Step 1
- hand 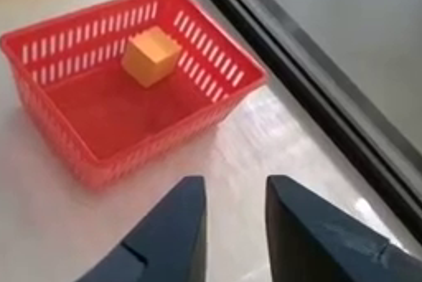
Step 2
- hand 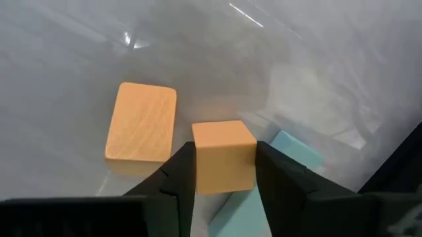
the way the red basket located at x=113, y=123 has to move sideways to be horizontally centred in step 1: right.
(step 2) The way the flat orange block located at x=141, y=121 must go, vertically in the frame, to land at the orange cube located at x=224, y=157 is down.
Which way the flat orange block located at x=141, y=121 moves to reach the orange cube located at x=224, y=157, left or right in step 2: right.
